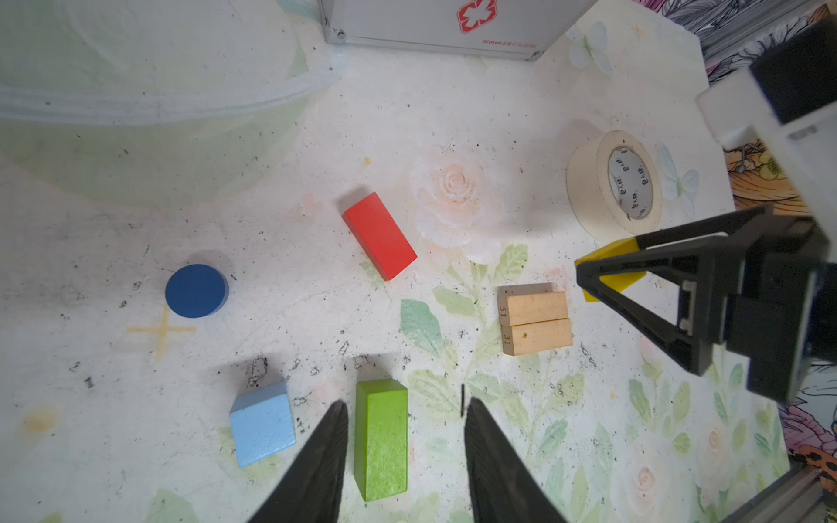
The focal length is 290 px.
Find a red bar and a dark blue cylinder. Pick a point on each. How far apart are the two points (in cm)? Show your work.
Red bar: at (380, 236), depth ~ 22.7 cm
Dark blue cylinder: at (196, 290), depth ~ 17.6 cm
Difference across the image ~ 11.0 cm
Depth difference = 22.7 - 17.6 = 5.1 cm
Total distance = sqrt(difference across the image**2 + depth difference**2) = sqrt(11.0**2 + 5.1**2) = 12.1 cm
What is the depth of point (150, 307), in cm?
17.9
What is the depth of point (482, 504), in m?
0.080
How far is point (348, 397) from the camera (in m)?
0.215
